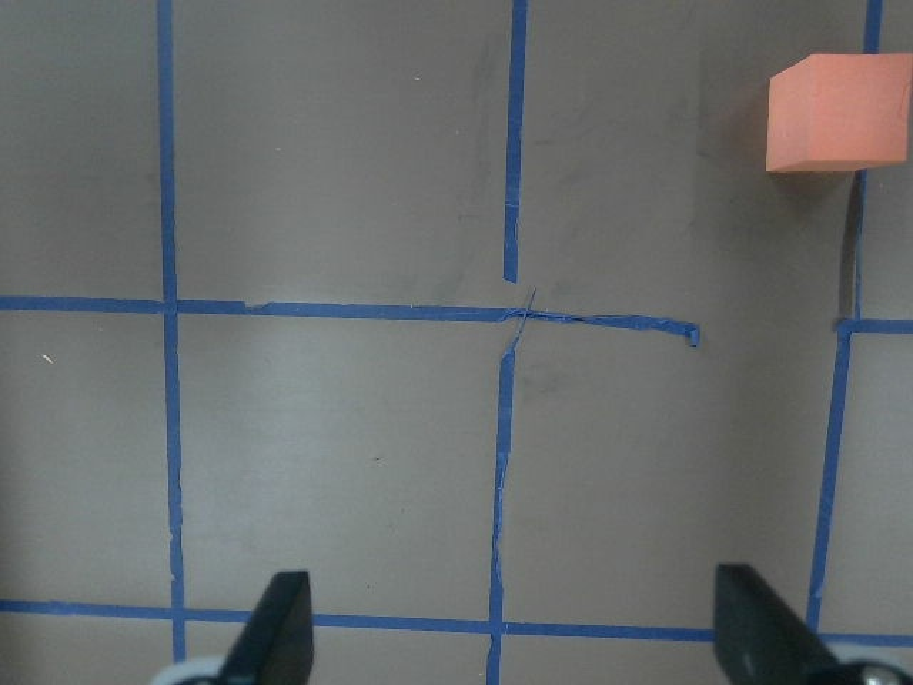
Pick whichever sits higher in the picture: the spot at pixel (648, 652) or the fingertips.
The fingertips
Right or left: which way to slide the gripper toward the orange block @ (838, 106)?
Right
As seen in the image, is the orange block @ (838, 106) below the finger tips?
No
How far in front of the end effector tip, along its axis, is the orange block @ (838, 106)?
24.8 centimeters
